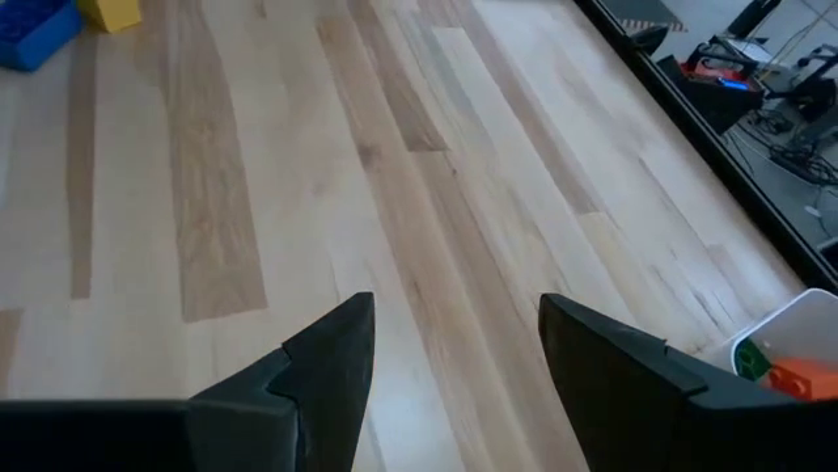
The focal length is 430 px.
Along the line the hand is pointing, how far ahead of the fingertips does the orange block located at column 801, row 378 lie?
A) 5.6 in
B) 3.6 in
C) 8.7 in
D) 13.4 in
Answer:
A
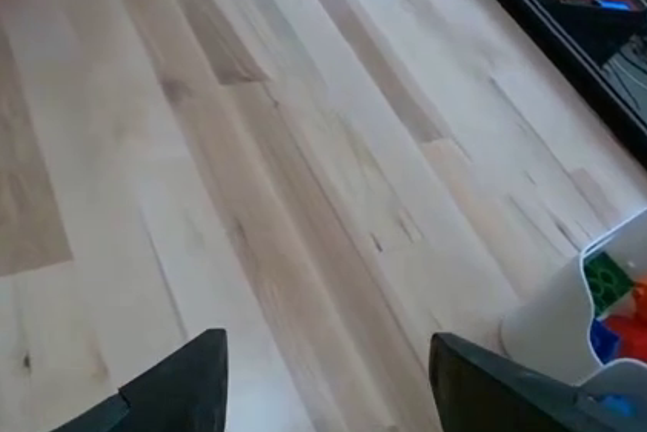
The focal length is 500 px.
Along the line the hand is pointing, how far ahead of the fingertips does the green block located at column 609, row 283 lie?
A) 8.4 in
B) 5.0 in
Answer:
A
